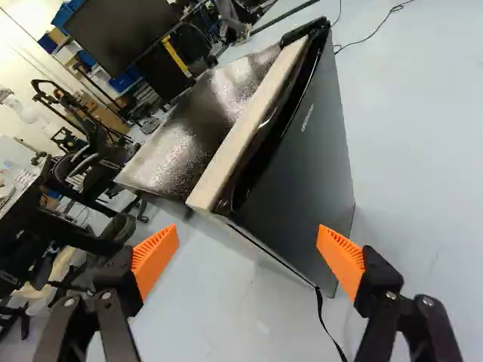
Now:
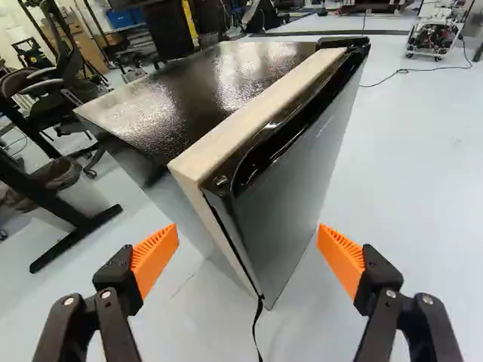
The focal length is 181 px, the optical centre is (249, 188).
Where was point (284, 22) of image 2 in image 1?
[259, 16]
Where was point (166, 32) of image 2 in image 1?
[161, 77]
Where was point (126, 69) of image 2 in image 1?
[141, 122]
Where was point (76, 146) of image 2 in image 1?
[125, 202]
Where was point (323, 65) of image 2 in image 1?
[289, 61]
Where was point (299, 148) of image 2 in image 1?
[286, 149]
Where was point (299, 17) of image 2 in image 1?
[270, 5]
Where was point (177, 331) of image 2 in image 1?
[252, 336]
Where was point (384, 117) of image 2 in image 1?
[393, 63]
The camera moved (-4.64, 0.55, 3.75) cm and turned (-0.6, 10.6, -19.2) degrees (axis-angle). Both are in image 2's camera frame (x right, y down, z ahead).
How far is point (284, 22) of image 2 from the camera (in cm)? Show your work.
In image 1: (259, 16)
Lens distortion: small
With the camera's turn undone = (259, 16) rotated by (0.6, -10.6, 19.2) degrees = (282, 23)
Parallax in x = 282 − 284 = -2 px, too small to triangulate
Depth by eye ≈ 522.4 cm
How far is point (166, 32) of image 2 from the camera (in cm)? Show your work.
In image 1: (161, 77)
Lens distortion: small
With the camera's turn undone = (161, 77) rotated by (0.6, -10.6, 19.2) degrees = (163, 33)
Parallax in x = 163 − 166 = -3 px, too small to triangulate
Depth by eye ≈ 306.2 cm
